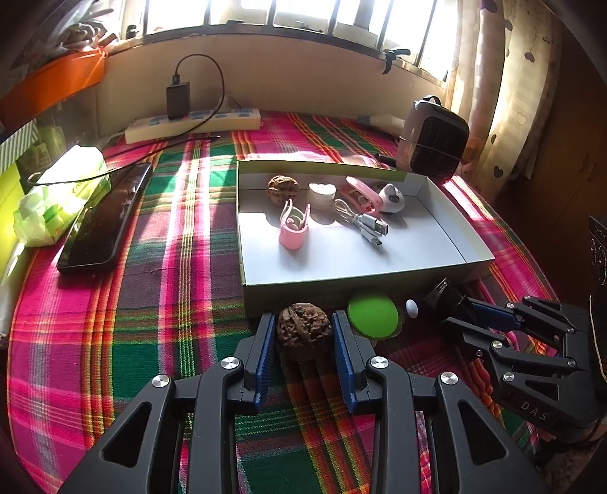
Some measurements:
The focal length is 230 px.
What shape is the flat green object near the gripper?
The green object is round, like a disc.
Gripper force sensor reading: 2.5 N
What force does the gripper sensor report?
The gripper force sensor reports 2.5 N.
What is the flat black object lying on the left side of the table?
It is a smartphone.
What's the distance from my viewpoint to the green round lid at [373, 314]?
13 cm.
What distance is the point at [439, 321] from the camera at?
15 cm.
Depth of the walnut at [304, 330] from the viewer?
11 cm.
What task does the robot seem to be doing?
Picking up or placing a walnut
